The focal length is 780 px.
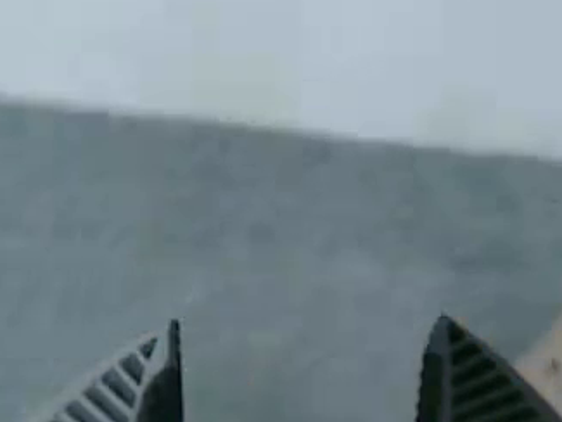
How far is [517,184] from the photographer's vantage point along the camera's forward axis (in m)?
0.53

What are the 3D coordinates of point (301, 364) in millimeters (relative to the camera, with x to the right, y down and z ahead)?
(10, 74, 379)

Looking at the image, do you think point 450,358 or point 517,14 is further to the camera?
point 517,14

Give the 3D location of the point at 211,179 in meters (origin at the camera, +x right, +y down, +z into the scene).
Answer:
(-0.041, -0.019, 0.456)

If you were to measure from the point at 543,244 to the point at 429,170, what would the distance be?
0.276ft

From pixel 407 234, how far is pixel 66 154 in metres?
0.20

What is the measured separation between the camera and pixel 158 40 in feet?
1.47

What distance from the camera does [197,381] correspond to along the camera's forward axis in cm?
35.6

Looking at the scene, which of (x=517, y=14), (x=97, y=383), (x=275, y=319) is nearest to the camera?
(x=97, y=383)

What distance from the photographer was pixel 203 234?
42.2 centimetres

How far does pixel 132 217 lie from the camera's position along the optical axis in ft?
1.37

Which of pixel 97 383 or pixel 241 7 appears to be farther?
pixel 241 7

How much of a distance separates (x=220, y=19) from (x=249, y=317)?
173mm

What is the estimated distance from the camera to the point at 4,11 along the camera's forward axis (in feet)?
1.38

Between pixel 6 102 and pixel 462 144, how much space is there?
0.30 m

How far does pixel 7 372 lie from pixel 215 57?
22.1 cm

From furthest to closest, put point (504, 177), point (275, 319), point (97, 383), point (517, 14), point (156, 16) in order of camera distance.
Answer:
point (504, 177) > point (517, 14) > point (156, 16) > point (275, 319) > point (97, 383)

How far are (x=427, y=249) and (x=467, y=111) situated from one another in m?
0.12

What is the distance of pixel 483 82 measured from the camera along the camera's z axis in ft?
1.67

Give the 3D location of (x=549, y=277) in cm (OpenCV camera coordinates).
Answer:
(15.9, 4.0, 47.2)

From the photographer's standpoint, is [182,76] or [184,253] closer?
[184,253]

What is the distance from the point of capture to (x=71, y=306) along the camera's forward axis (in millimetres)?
366

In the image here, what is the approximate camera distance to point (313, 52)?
1.547 ft
